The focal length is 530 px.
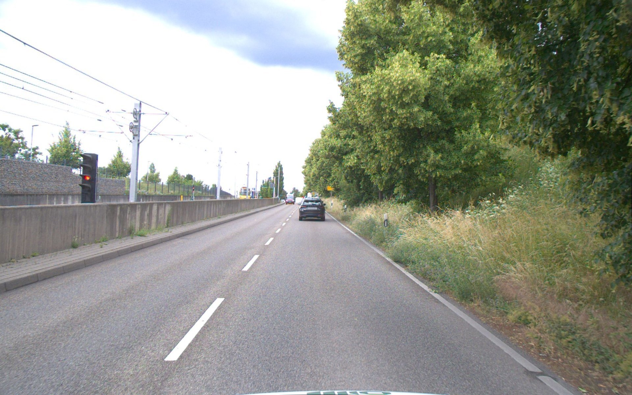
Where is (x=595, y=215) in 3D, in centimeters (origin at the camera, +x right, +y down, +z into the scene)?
(355, 27, 687)

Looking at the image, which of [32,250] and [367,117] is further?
[367,117]

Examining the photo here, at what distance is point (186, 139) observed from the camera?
105 feet

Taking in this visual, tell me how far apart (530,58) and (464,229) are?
537 centimetres

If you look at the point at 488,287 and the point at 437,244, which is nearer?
the point at 488,287

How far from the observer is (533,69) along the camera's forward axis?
18.3 ft

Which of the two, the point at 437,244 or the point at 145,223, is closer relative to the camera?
the point at 437,244

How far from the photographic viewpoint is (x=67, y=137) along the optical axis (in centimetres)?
5193

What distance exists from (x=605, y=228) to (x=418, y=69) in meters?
9.87

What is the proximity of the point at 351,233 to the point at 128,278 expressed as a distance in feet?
46.5

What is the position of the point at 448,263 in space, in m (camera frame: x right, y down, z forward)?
(2.27, 1.17, 9.45)

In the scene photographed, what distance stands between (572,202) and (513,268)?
1.41 meters

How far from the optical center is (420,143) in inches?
683

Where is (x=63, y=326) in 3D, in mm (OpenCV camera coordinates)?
(-3021, 1473, 6232)

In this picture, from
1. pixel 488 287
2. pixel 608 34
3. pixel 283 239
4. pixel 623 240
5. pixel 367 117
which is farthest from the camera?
pixel 283 239

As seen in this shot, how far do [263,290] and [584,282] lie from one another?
4.86 meters

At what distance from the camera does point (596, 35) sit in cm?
448

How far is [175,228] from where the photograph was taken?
21.8 meters

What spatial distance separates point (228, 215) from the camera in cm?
3738

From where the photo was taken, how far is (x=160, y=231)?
775 inches

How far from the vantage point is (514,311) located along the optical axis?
714cm

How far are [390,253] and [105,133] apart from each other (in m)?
24.1

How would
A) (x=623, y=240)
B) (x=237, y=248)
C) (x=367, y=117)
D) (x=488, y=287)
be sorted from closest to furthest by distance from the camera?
(x=623, y=240) < (x=488, y=287) < (x=237, y=248) < (x=367, y=117)
